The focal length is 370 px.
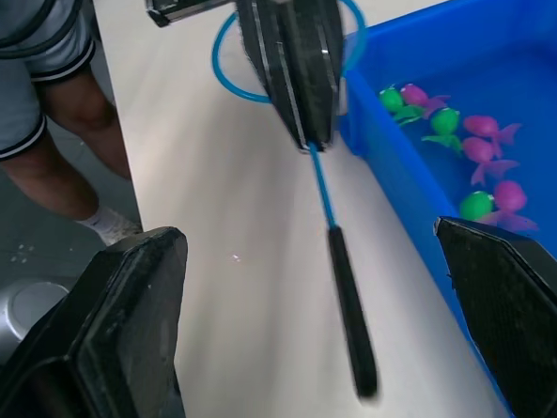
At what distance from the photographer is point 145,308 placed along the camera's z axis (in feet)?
0.23

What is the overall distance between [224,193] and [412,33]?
0.601 ft

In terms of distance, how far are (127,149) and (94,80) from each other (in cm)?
52.4

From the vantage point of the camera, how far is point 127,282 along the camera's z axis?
6.6 centimetres

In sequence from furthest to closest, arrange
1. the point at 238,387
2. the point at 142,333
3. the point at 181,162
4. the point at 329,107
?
the point at 181,162, the point at 238,387, the point at 329,107, the point at 142,333

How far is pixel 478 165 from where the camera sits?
24.2 cm

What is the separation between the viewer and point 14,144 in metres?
0.66

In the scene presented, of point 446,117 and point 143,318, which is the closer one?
point 143,318

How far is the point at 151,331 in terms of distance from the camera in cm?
7.1

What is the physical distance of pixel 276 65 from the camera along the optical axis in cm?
11.2

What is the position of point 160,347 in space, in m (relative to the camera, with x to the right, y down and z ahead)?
(-0.024, 0.028, 0.075)

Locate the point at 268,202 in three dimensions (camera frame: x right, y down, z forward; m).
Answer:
(-0.009, -0.005, 0.283)

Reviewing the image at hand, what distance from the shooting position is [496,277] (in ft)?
0.24

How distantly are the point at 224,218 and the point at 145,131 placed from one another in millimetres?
129

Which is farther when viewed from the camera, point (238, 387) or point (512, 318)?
point (238, 387)

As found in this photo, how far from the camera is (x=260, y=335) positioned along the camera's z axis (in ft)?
0.78

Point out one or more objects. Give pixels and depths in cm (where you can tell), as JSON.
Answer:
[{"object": "net", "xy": [319, 182]}, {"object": "toy fish", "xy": [479, 149], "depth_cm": 23.9}]
